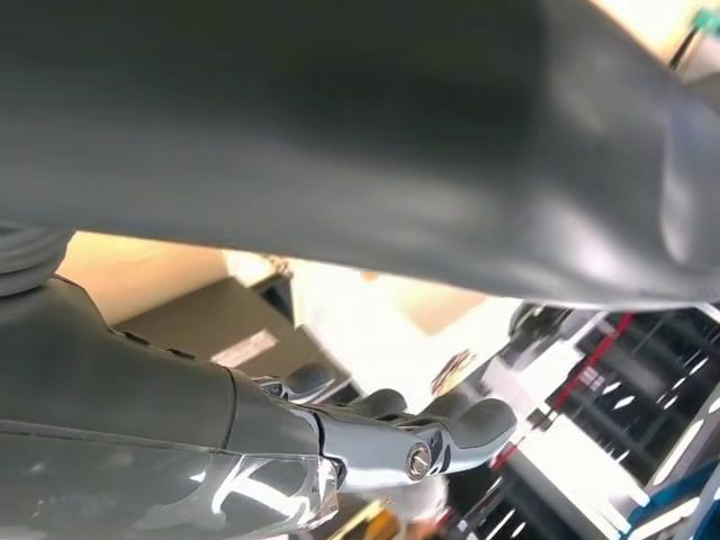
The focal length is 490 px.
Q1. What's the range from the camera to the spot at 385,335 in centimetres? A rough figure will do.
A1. 61

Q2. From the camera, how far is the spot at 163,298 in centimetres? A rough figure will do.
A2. 59

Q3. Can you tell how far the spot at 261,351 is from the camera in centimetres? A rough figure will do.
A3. 51

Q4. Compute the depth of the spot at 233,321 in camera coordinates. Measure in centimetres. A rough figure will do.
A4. 55

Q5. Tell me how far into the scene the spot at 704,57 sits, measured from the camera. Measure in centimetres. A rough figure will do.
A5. 124

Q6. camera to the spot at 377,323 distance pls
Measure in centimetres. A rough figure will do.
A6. 61

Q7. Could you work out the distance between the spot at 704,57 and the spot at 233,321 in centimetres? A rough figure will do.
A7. 141

